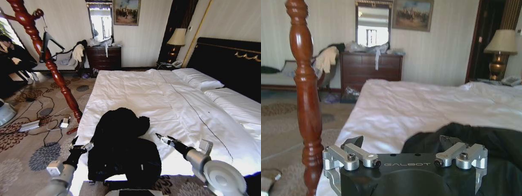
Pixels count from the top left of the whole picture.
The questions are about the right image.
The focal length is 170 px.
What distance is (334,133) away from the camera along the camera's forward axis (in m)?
1.985

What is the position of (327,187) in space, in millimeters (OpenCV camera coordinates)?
(-152, 213, 394)

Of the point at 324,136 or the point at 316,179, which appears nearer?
the point at 316,179

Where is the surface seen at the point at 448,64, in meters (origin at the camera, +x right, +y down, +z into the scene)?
(1.308, -0.768, 3.821)

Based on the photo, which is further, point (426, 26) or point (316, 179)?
point (426, 26)

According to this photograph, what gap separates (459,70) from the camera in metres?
3.876

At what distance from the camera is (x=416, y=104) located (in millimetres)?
1100

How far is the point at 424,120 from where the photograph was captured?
0.829 m

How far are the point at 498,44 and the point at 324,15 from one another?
3.161m

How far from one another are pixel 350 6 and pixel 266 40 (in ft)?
6.021

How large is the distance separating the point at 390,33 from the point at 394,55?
66.1cm

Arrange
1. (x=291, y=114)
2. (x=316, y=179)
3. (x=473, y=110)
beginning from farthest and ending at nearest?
(x=291, y=114) → (x=473, y=110) → (x=316, y=179)

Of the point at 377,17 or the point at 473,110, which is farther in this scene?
the point at 377,17

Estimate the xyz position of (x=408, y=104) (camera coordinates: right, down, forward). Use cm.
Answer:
(11.0, 3.9, 109.5)

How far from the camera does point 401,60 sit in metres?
3.236

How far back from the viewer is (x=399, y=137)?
0.669 metres

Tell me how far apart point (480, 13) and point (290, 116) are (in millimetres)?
3981

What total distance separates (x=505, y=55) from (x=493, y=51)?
0.267 meters

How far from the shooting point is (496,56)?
99.78 inches

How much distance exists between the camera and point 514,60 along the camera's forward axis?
2.512 meters

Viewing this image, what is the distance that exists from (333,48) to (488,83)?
2.554 m

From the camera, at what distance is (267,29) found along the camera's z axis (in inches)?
132.73

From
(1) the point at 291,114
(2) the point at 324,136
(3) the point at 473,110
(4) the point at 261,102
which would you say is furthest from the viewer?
(4) the point at 261,102
